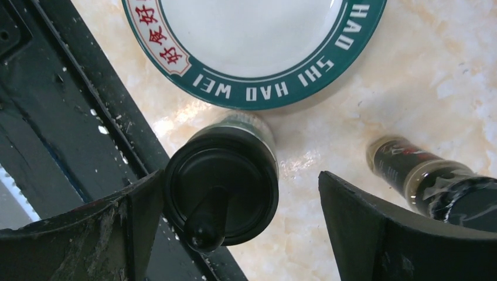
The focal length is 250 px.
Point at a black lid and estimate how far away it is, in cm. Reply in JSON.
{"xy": [221, 193], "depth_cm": 11.9}
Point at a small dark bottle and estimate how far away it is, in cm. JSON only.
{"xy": [433, 181], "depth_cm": 14.1}
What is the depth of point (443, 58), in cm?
20.7
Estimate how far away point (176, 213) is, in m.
0.128
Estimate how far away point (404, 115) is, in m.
0.219
